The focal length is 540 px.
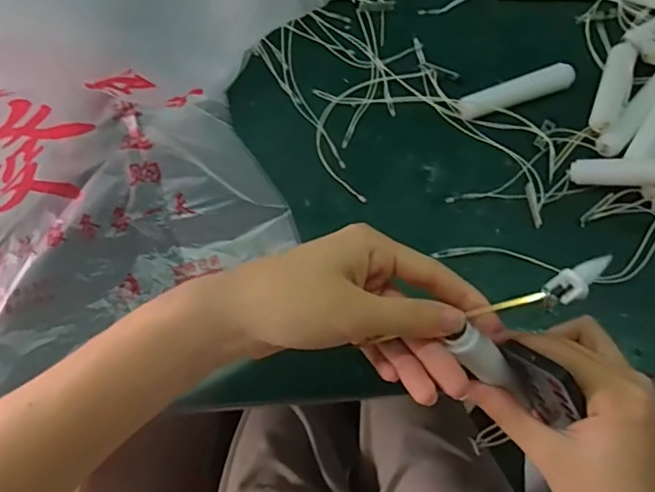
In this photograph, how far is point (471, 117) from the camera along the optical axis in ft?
1.333

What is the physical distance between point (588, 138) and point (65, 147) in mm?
367

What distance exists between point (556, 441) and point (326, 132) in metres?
0.256

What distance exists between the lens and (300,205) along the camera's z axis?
0.389m

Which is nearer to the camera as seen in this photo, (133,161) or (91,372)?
(91,372)

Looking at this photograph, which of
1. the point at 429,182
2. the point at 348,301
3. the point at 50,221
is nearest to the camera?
the point at 348,301

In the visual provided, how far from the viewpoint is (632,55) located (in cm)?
40.8

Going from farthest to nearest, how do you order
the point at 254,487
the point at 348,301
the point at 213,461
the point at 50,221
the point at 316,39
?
the point at 213,461 → the point at 254,487 → the point at 316,39 → the point at 50,221 → the point at 348,301

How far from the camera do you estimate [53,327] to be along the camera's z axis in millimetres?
345

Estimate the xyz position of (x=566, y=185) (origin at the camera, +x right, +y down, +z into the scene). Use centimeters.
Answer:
(16.8, -4.3, 38.1)

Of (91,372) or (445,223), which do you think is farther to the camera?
(445,223)

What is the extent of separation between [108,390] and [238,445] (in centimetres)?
44.1

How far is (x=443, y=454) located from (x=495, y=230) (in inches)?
11.01

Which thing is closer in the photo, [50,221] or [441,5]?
[50,221]

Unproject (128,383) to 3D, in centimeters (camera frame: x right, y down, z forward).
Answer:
(-9.1, 6.3, 25.0)

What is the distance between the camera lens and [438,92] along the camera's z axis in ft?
1.349

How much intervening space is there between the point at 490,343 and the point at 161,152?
0.788ft

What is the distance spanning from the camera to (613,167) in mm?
374

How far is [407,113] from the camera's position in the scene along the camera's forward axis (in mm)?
414

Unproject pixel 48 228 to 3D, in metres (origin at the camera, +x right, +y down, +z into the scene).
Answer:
(-0.180, -0.011, 0.347)

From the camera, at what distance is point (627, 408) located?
0.254 metres

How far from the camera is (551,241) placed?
36.7 cm

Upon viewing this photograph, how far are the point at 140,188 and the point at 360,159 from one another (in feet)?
0.516
